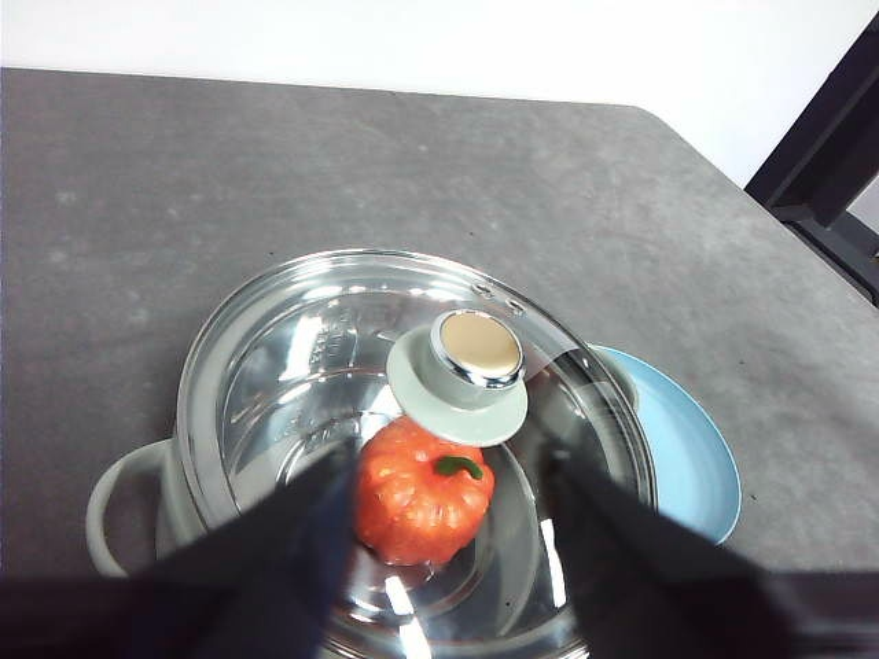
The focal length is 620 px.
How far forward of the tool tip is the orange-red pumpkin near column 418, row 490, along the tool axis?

Along where the gripper points, the separation between its tips and the orange-red pumpkin near column 418, row 490 is 155mm.

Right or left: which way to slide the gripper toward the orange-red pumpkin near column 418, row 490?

To line up with the orange-red pumpkin near column 418, row 490, the gripper must shift left.

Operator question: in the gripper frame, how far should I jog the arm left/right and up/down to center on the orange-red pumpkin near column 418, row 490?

To center the orange-red pumpkin near column 418, row 490 on the tool axis, the gripper moves 16mm left and 117mm down.

